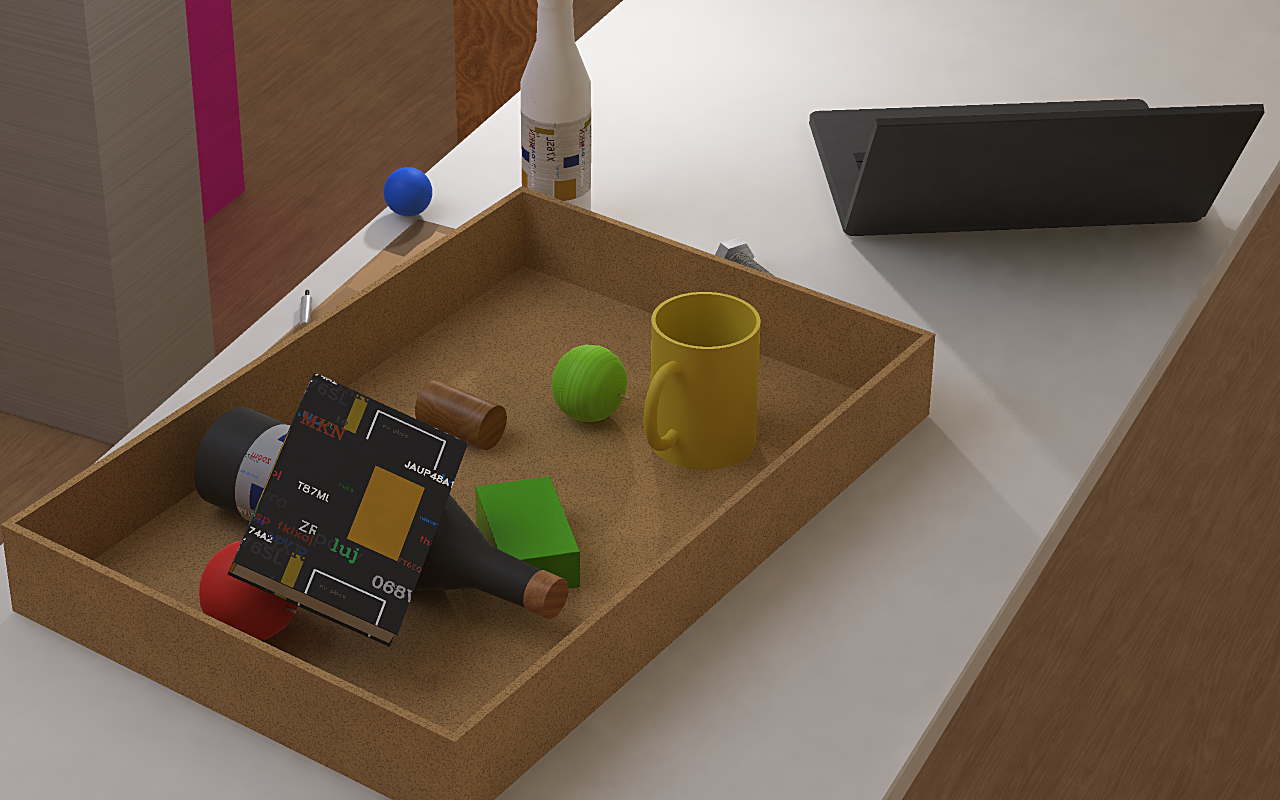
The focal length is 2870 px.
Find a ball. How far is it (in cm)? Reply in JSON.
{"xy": [408, 191], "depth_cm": 248.2}
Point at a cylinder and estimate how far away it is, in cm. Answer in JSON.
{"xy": [461, 414], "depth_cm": 218.8}
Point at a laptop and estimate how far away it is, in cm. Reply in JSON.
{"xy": [1027, 164], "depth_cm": 238.8}
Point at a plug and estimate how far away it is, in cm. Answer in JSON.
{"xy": [305, 309], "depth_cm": 235.9}
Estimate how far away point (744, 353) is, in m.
2.138
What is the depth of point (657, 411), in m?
2.131
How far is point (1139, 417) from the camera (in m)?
3.711
